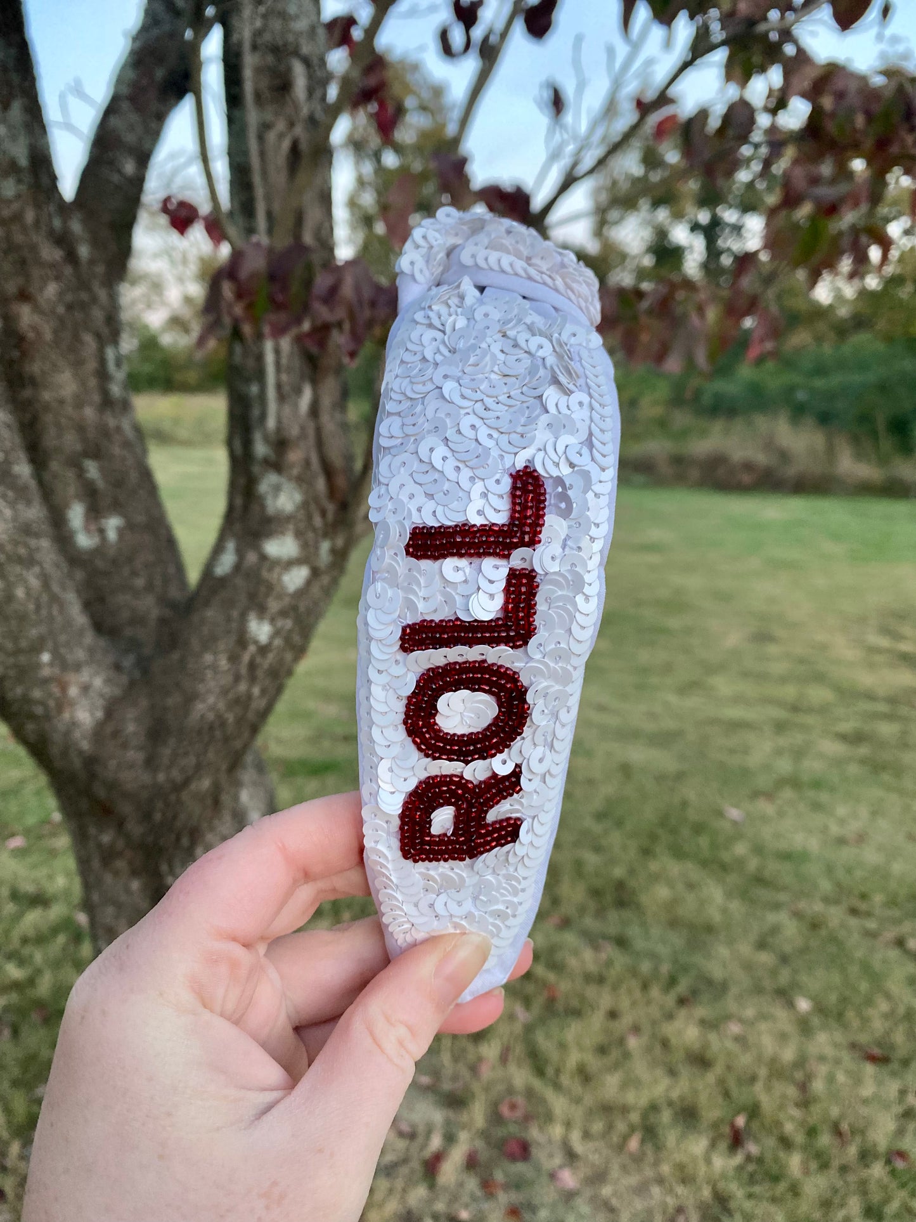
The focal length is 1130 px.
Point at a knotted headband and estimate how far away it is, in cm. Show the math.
Position in the image: (479, 574)
Opposite edges: (466, 996), (503, 220)
Apparent span = √((503 - 466)² + (996 - 220)²) = 777 px
Physical span ≈ 18.5 cm
Depth = focal length · physical span / apparent span = 1130 · 18.5 / 777 = 26.9 cm
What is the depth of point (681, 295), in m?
0.391
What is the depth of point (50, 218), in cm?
38.8
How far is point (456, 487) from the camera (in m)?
0.261
